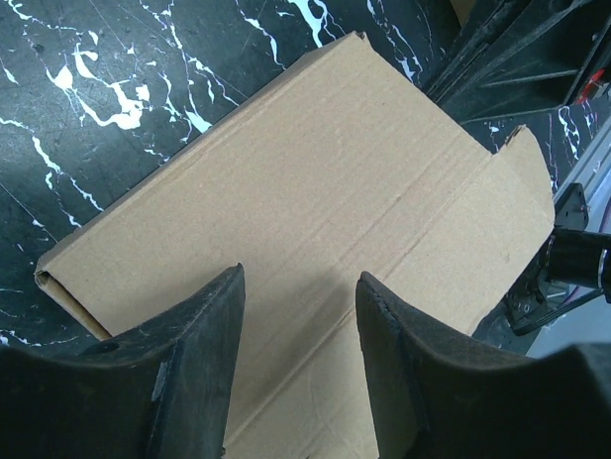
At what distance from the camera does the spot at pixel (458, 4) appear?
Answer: 31.0 cm.
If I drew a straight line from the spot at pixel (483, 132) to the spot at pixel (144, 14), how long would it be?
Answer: 30.2 cm.
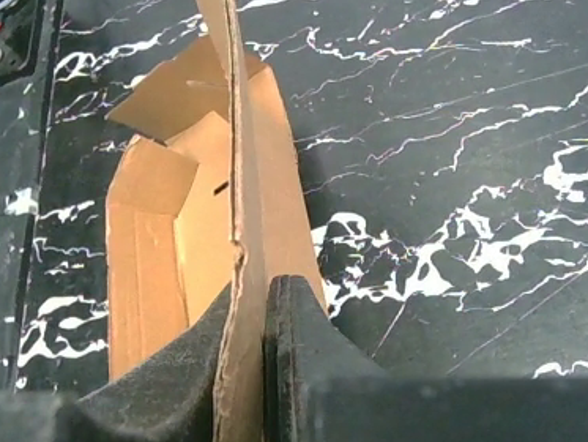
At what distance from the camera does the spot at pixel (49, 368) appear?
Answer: 35.3 cm.
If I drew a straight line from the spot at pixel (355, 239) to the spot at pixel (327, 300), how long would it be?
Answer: 3.6 cm.
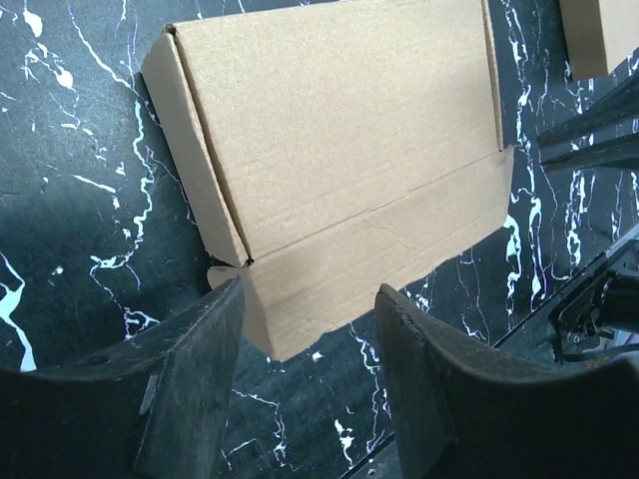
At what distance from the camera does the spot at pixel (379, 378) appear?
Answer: 28.1 cm.
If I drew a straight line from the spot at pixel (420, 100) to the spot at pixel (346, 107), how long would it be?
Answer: 4.7 cm.
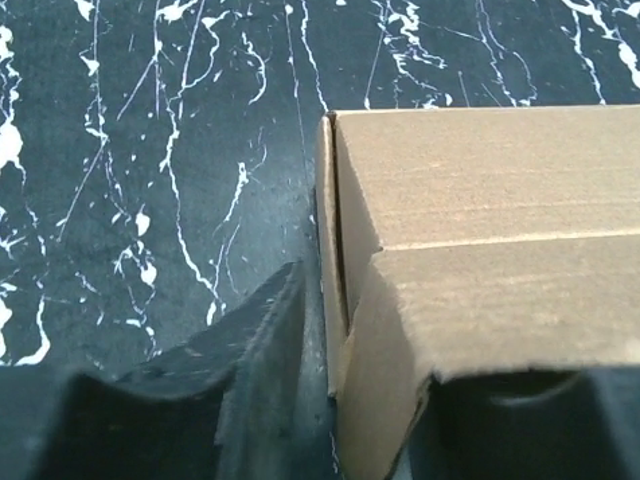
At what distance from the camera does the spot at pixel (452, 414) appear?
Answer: 6.9 cm.
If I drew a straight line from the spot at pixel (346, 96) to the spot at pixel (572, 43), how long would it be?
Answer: 12.4 cm.
